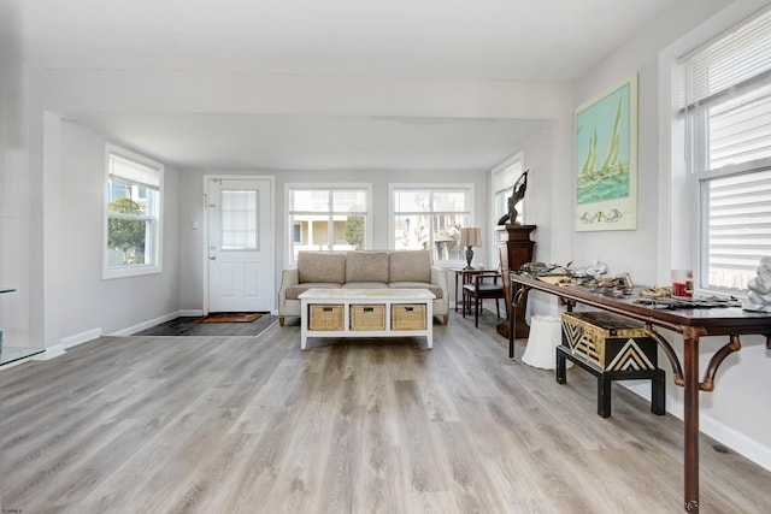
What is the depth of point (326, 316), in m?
3.426
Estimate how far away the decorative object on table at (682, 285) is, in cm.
176.9
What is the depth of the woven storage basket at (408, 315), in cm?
345.3
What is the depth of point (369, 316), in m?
3.432
